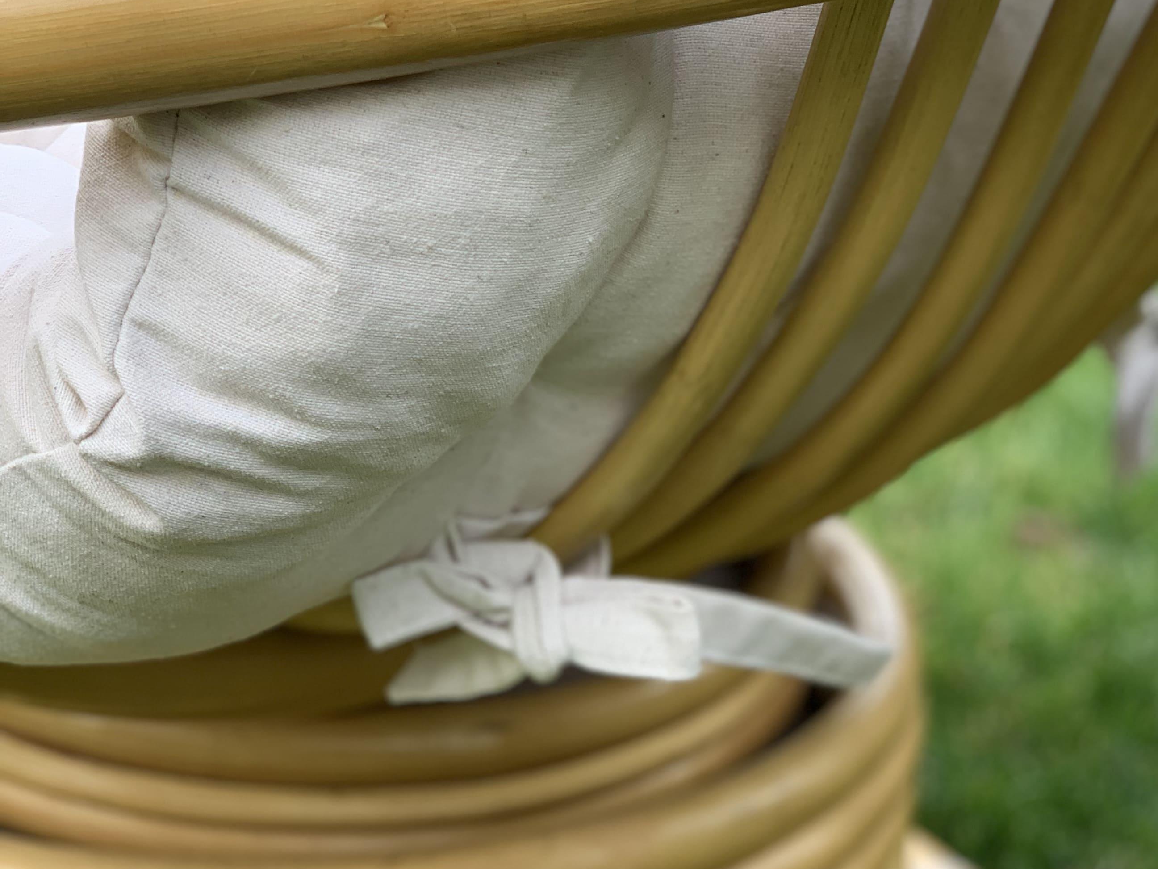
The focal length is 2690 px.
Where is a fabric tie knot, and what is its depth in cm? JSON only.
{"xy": [579, 624], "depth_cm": 94.9}
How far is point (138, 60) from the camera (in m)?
0.775
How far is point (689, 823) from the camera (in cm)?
104.4
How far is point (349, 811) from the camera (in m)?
1.042
